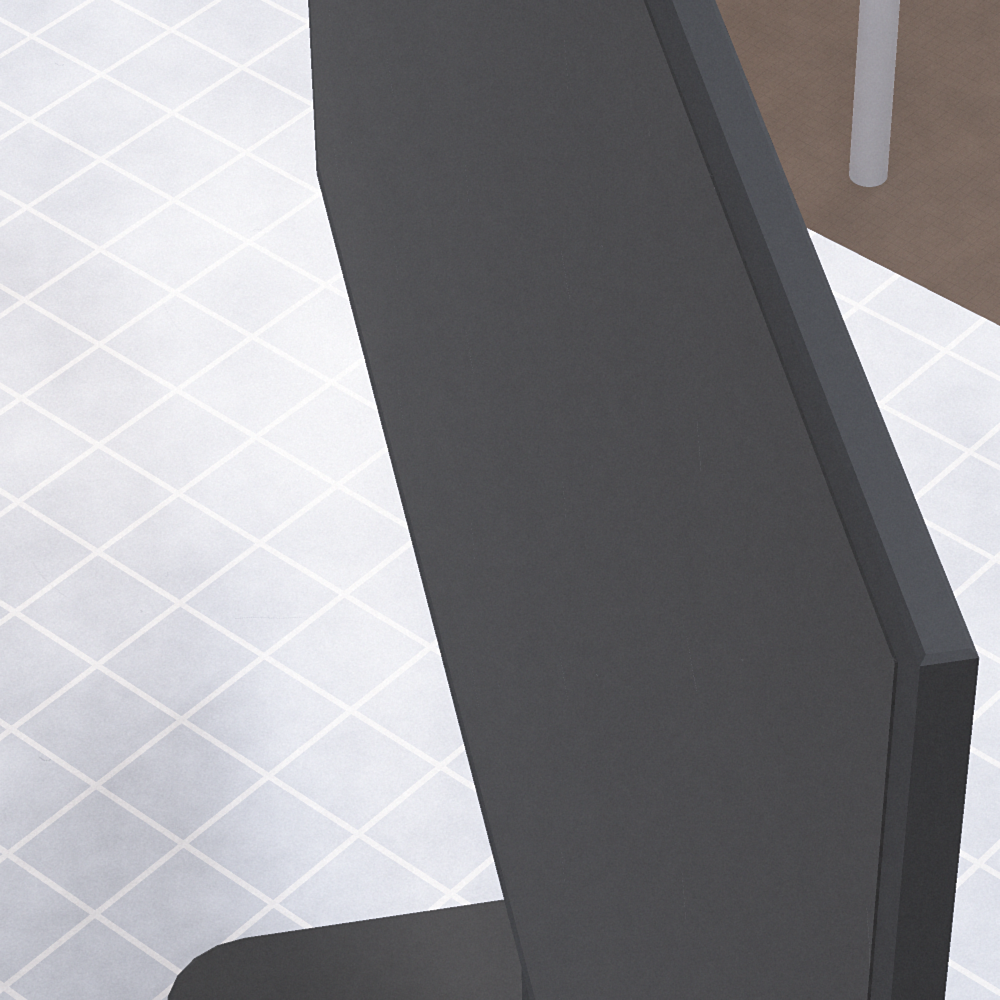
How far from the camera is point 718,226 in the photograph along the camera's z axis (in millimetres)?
607

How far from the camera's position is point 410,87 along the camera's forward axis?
95.1cm

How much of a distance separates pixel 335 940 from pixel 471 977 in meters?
0.041

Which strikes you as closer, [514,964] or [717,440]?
[717,440]

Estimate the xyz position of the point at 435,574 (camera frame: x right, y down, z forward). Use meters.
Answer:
(-0.017, 0.019, 1.033)

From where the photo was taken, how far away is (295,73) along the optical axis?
146.4cm

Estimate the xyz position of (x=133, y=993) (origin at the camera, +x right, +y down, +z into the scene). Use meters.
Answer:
(-0.104, 0.140, 1.136)

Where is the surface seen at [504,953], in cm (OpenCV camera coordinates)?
(0.1, 12.9, 113.2)

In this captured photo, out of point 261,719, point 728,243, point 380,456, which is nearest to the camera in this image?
point 728,243

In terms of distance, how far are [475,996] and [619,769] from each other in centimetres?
35.9

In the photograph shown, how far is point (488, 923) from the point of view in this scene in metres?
1.141

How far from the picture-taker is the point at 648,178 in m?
0.660

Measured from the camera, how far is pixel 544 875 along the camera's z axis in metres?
0.902

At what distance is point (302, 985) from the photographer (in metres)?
1.124

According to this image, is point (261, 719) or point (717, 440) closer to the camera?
point (717, 440)

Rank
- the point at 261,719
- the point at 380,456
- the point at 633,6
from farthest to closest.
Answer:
the point at 380,456, the point at 261,719, the point at 633,6

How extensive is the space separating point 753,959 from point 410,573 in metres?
0.611

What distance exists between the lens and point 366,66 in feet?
3.394

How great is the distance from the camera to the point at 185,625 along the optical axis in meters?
1.248

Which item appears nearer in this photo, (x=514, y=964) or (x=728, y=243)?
(x=728, y=243)

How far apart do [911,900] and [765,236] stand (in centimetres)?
10.1

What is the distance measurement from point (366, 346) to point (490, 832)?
18.5 centimetres

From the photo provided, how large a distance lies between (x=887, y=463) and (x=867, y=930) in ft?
0.230
